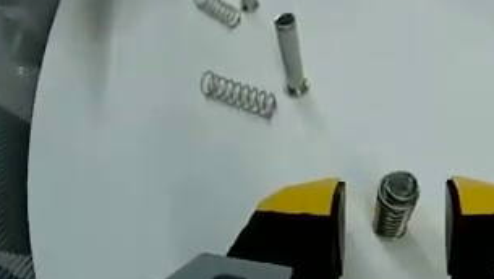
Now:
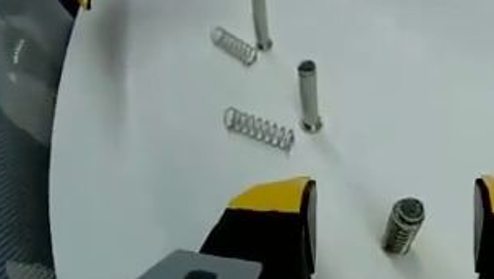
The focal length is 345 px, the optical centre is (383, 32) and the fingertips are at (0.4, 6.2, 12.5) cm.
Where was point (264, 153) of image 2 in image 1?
[244, 122]
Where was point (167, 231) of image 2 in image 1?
[148, 208]
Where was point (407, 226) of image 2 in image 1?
[398, 206]
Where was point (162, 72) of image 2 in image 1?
[144, 38]
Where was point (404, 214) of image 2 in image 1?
[393, 193]
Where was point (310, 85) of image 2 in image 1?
[290, 41]
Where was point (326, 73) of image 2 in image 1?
[314, 34]
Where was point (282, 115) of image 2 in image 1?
[265, 80]
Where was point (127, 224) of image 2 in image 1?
[105, 202]
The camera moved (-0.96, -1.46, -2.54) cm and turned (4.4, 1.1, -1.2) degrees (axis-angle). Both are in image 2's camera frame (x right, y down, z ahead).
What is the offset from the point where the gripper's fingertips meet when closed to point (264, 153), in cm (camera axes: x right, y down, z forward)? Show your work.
In image 1: (244, 122)
Lens distortion: large, but it has little effect on this depth
With the camera's turn undone = (244, 122) rotated by (-4.4, -1.1, 1.2) degrees = (231, 149)
Parallax in x = 231 - 264 = -33 px
Pixels from centre = 231 - 383 = -152 px
Depth = (focal length · move right - pixels from centre · move ahead) / parallax = (345 · (-0.96) - (-152) · (-2.54)) / (-33) = (-331.2 - 386.08) / (-33) = -717.28 / (-33) = 21.7 cm
Right of the camera ≈ -8.2 cm
Down from the camera ≈ 8.4 cm
Offset = (right, down, depth) - fingertips = (-8.2, 8.4, 21.7) - (0.4, 6.2, 12.5) = (-8.6, 2.2, 9.2) cm
Is that point where the fingertips would close? no
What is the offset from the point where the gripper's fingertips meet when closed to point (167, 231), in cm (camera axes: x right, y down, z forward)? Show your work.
In image 1: (148, 208)
Lens distortion: too large to triangulate
Depth ≈ 15.2 cm
Right of the camera ≈ -13.1 cm
Down from the camera ≈ 12.1 cm
Offset = (right, down, depth) - fingertips = (-13.1, 12.1, 15.2) - (0.4, 6.2, 12.5) = (-13.5, 5.9, 2.7) cm
Is that point where the fingertips would close? no
